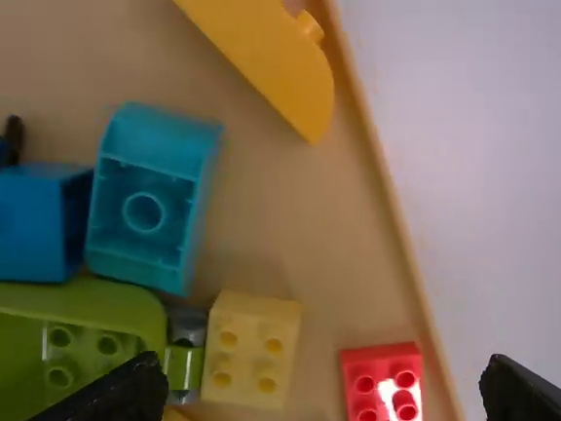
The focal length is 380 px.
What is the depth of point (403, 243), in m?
0.15
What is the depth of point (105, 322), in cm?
11.5
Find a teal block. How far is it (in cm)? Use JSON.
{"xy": [151, 195], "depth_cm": 11.9}
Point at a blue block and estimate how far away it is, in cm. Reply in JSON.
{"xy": [34, 222], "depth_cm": 11.0}
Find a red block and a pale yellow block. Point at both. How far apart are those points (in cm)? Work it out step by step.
Red block: at (387, 401), depth ~ 15.8 cm
Pale yellow block: at (251, 349), depth ~ 13.8 cm
Offset in the image plane ~ 6.0 cm
Depth offset = 15.8 - 13.8 = 2.0 cm
Distance = sqrt(offset in the image plane**2 + depth offset**2) = sqrt(6.0**2 + 2.0**2) = 6.3 cm
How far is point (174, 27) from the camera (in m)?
0.13
